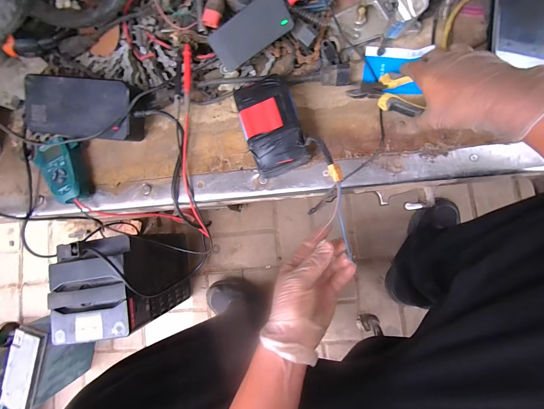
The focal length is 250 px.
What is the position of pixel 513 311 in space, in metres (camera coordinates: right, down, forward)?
(0.242, 0.107, 0.256)

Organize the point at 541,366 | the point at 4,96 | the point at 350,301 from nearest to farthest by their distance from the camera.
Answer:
the point at 541,366, the point at 4,96, the point at 350,301

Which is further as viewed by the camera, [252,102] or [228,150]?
[228,150]

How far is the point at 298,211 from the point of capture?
0.683 meters

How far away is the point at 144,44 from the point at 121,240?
34.4 centimetres

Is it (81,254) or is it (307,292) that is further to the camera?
(81,254)

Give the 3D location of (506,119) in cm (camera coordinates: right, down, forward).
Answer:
(20.5, -7.4, 22.3)

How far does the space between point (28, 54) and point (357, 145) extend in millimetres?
553

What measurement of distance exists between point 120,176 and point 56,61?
244mm

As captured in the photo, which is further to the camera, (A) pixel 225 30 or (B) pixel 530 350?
(A) pixel 225 30

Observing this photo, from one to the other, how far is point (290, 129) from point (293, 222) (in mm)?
387

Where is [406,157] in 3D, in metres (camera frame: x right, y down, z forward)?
(0.195, -0.068, 0.369)

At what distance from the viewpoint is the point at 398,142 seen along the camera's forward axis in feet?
1.227

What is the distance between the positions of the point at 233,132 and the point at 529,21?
410 millimetres

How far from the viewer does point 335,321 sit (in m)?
0.655

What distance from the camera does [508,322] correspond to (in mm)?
257

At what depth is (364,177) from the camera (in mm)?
379

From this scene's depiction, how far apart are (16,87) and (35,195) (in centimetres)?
18.6

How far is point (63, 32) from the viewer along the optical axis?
420mm

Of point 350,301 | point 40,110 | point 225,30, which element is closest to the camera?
point 225,30

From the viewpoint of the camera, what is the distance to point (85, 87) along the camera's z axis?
374 mm

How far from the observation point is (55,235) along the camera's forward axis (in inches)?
30.55

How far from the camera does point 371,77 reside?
388 mm
